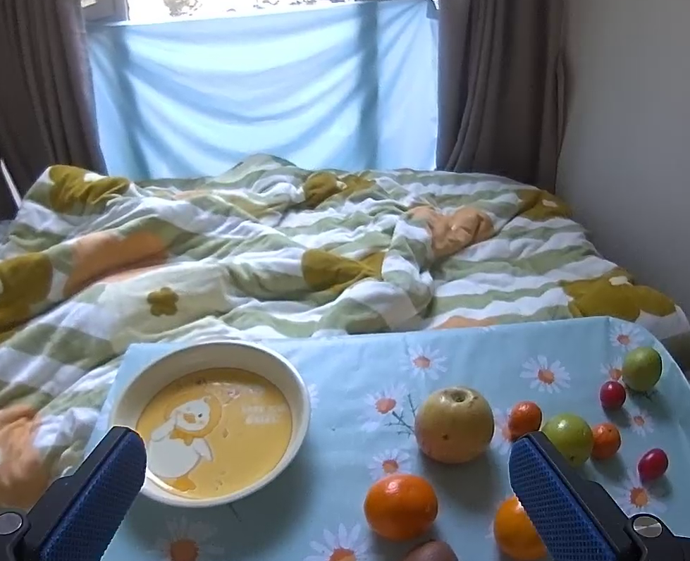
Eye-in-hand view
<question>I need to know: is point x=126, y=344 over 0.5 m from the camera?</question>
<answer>Yep</answer>
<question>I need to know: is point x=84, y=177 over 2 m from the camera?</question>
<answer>Nope</answer>
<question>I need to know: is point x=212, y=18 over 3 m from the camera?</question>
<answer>Nope</answer>
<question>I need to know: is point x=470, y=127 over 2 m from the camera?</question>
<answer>Nope</answer>
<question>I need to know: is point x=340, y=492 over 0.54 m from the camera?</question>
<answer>Nope</answer>
